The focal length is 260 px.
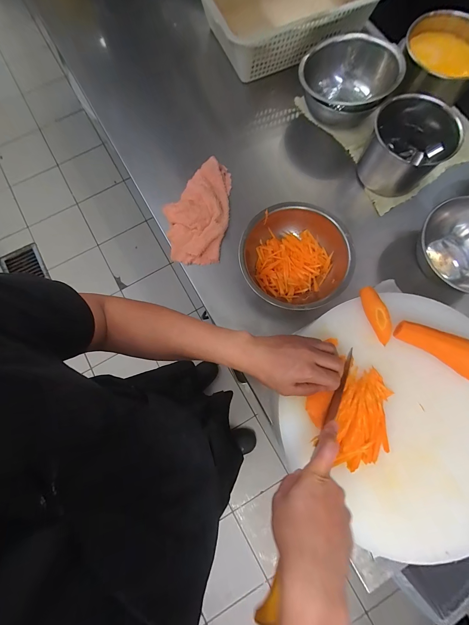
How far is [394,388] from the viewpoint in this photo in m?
0.398

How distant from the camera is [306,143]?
0.649m

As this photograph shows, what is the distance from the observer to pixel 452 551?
13.56 inches

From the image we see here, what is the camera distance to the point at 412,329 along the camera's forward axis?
383mm

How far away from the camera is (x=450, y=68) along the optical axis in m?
0.597

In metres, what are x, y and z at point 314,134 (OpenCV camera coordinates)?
(0.196, -0.432, 0.639)

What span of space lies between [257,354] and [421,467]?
0.283 metres

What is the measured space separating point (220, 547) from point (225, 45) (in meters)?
1.675

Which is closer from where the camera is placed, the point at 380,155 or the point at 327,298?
the point at 327,298

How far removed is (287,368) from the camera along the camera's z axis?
13.39 inches

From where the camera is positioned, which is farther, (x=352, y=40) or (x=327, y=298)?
(x=352, y=40)

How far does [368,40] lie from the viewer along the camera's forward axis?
0.539 metres

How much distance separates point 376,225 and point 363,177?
0.113 m

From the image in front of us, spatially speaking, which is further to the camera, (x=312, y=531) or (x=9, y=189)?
(x=9, y=189)

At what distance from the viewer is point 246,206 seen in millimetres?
605

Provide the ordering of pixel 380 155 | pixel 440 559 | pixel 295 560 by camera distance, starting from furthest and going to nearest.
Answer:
pixel 380 155 → pixel 440 559 → pixel 295 560

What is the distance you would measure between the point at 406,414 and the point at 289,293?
0.886ft

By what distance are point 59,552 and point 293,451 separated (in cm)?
28.8

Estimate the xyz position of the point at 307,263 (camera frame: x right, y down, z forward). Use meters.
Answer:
(0.143, -0.096, 0.514)

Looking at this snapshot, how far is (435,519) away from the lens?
34.7cm

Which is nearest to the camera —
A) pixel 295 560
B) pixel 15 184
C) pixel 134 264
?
pixel 295 560

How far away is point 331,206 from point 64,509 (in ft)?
2.468

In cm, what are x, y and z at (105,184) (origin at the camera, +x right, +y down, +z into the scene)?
(-82.3, -81.1, 167.1)
